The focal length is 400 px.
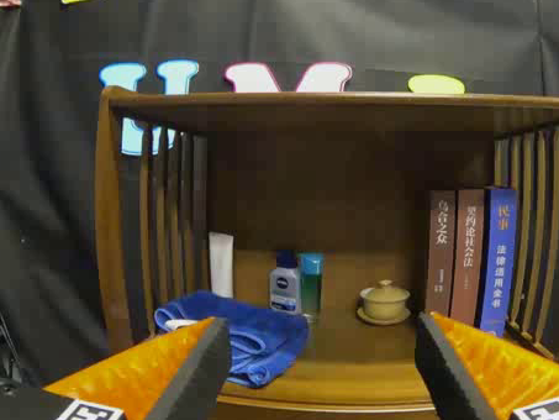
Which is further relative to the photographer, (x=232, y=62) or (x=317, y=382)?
(x=232, y=62)

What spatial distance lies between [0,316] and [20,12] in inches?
48.72

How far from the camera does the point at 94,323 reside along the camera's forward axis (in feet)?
4.002

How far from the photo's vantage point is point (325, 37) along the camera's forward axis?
102.6cm

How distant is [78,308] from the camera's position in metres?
1.218

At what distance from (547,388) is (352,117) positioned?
1.471 feet

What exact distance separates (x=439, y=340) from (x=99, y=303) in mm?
1311

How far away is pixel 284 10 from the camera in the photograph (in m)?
1.036

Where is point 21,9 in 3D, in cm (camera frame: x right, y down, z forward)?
(-98.9, -78.2, 107.8)

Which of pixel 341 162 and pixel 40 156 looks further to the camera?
pixel 40 156

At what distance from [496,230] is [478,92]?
0.676 m

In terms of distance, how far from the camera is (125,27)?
3.593 feet

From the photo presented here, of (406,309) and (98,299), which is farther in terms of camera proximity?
(98,299)

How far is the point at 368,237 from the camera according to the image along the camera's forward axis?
2.397ft

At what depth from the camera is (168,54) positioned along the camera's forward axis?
3.576ft

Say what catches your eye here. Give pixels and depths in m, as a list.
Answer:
- countertop (347,369): 0.499 m
- brown wooden cabinet (347,289): 0.746 m

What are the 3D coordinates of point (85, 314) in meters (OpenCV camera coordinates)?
(-0.658, 0.422, 1.219)

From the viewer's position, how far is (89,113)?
1.124 m
